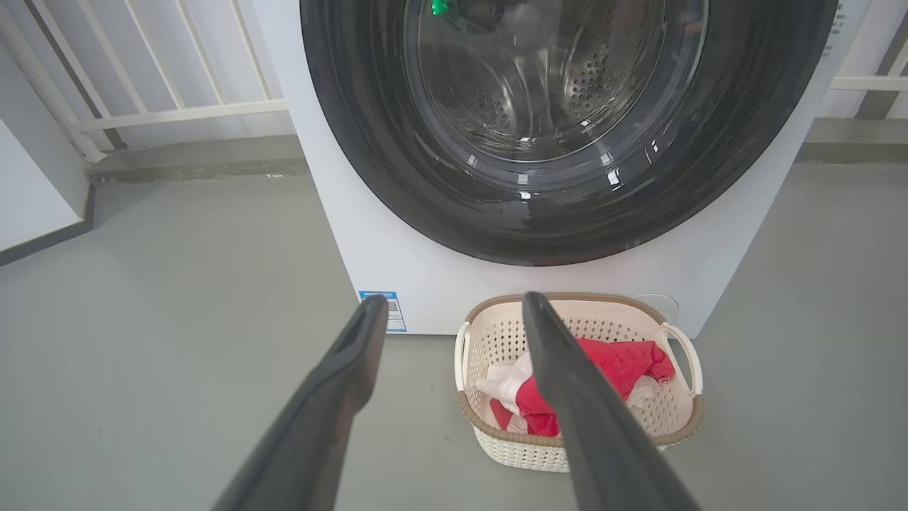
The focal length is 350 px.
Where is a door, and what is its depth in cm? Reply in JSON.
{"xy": [496, 228], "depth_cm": 46.2}
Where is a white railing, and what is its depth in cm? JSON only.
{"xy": [176, 113], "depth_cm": 131.9}
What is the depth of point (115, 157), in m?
1.508
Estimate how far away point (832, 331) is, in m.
0.641
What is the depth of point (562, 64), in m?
0.391
